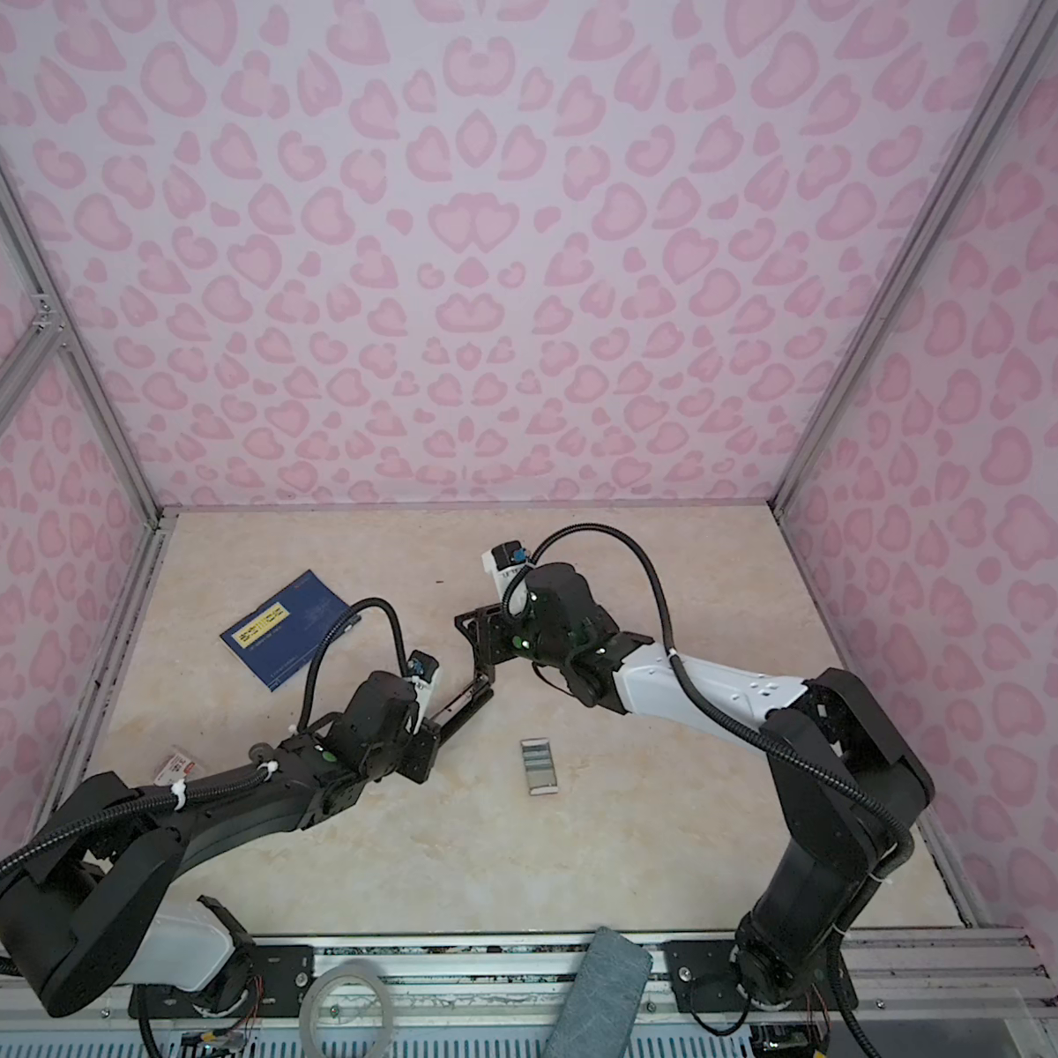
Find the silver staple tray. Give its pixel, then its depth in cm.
(538, 760), 91.5 cm
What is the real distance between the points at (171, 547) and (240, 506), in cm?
14.9
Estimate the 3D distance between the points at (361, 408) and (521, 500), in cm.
36.0
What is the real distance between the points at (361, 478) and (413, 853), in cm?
65.5
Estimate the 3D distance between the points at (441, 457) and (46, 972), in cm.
92.2
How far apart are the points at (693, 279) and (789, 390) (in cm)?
28.3
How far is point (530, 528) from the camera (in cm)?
119.9
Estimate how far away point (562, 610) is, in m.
0.71
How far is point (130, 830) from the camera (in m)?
0.47
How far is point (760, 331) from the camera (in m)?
1.00
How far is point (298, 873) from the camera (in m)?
0.83
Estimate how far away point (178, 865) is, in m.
0.45
